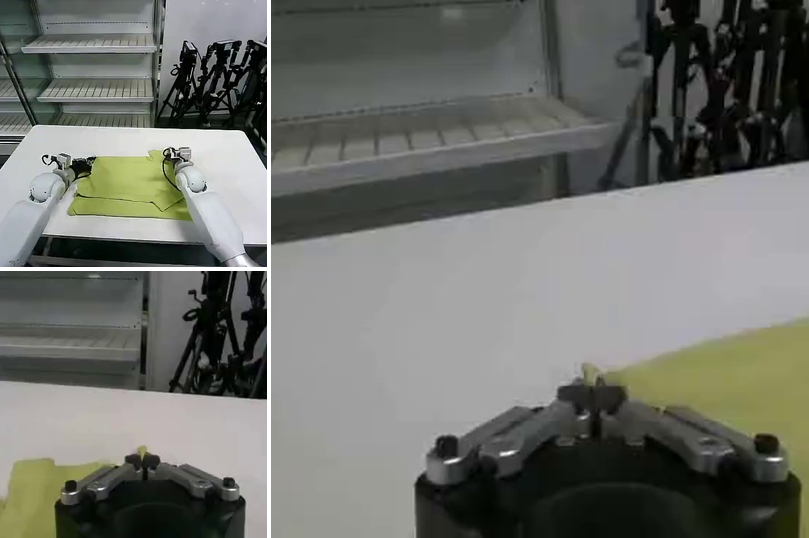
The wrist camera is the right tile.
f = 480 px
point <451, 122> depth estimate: 1.014 m
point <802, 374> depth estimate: 0.230 m
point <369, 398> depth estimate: 0.241 m
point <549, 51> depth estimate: 1.146 m
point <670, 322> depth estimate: 0.275 m
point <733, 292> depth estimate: 0.297 m
